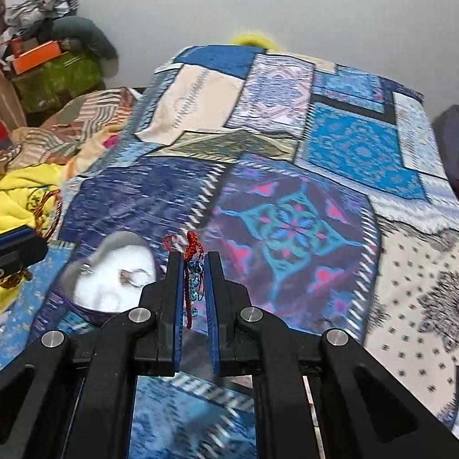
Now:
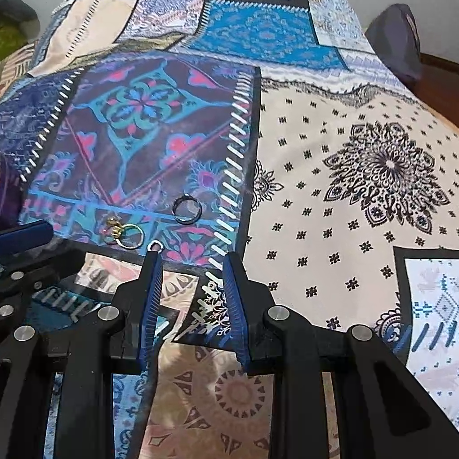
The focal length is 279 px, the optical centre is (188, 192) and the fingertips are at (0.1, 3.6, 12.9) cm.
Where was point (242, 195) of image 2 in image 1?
[363, 321]
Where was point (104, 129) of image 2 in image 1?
[258, 246]
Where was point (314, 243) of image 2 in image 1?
[409, 361]
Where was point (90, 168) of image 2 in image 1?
[244, 279]
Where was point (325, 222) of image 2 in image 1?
[418, 347]
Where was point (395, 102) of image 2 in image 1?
out of view
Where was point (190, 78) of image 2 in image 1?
[327, 209]
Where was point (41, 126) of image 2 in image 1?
[182, 218]
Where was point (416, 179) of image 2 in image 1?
out of view
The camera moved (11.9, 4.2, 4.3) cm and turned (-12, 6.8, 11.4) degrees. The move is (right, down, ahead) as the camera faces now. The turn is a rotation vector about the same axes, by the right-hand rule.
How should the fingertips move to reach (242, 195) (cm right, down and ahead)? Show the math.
Same point in image 1: (363, 321)
Lens distortion: too large to triangulate
Depth ≈ 20.4 cm
Right of the camera = (x - centre x) * depth / focal length = (242 - 188) * 20.4 / 279 = 3.9 cm
Down from the camera = (y - centre y) * depth / focal length = (195 - 192) * 20.4 / 279 = 0.2 cm
From the fingertips = (right, down, depth) - fingertips = (3.9, 0.2, 20.4) - (0.1, 3.6, 12.9) = (3.8, -3.4, 7.5) cm
Between the fingers? no
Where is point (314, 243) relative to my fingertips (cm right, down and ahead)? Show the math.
Same point in image 1: (409, 361)
Lens distortion: too large to triangulate
Depth ≈ 14.9 cm
Right of the camera ≈ 7.4 cm
Down from the camera ≈ 3.0 cm
From the fingertips = (right, down, depth) - fingertips = (7.4, 3.0, 14.9) - (0.1, 3.6, 12.9) = (7.3, -0.6, 2.0) cm
Between the fingers? no
